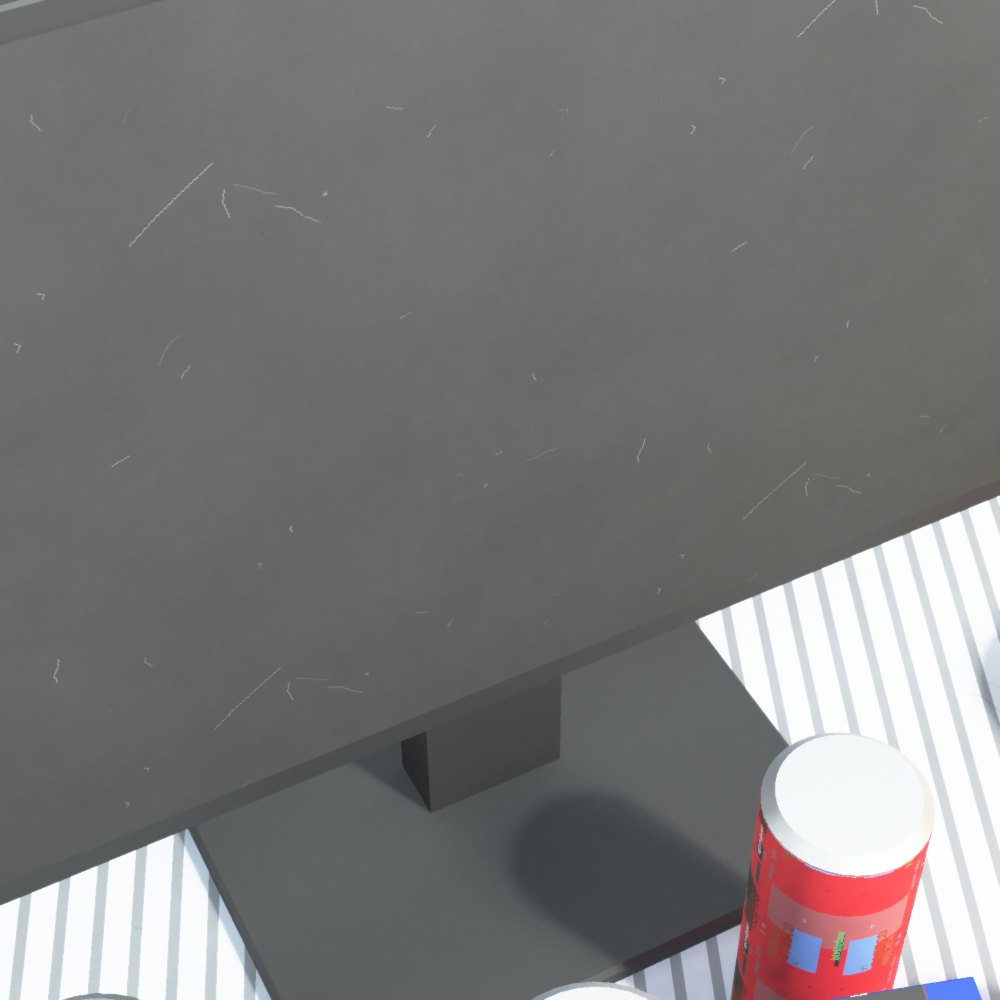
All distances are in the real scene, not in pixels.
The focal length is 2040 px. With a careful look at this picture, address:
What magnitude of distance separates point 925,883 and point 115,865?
30.2 centimetres

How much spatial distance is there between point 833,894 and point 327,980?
19.8 centimetres

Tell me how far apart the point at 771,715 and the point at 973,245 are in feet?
0.73

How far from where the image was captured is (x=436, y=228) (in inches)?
21.99

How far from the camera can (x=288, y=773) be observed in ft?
2.27

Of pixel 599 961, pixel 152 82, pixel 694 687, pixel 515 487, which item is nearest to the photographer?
pixel 152 82

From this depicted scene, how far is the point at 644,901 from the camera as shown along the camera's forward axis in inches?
29.16

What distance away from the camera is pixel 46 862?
26.06 inches

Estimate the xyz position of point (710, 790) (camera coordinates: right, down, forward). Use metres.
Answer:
(0.080, 0.110, 0.774)

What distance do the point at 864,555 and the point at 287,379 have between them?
0.37 m

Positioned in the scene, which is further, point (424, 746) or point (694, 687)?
point (694, 687)

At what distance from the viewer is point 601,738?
791 millimetres

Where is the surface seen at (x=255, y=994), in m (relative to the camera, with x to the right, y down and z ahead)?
(-0.087, 0.176, 0.727)

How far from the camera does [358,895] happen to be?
2.438ft

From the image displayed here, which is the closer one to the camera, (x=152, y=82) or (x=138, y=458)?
(x=152, y=82)

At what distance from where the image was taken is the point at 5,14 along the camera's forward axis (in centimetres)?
45.5

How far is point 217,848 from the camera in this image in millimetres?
758

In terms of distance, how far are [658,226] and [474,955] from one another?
0.914 ft

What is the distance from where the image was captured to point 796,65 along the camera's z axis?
22.92 inches

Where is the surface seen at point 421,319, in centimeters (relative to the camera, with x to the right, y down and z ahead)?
(-2.2, -5.1, 57.9)

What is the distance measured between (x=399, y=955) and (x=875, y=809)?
0.644 feet

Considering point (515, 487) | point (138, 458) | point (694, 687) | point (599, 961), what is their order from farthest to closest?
point (694, 687)
point (599, 961)
point (515, 487)
point (138, 458)

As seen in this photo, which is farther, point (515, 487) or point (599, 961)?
point (599, 961)
